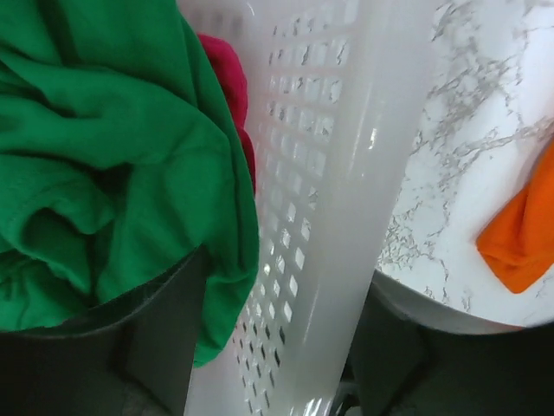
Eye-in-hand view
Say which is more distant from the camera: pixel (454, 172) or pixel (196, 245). Pixel (454, 172).
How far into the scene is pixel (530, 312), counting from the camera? Approx. 9.3 inches.
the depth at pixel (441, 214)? Approx. 8.1 inches.
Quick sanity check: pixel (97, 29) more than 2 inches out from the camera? Yes.
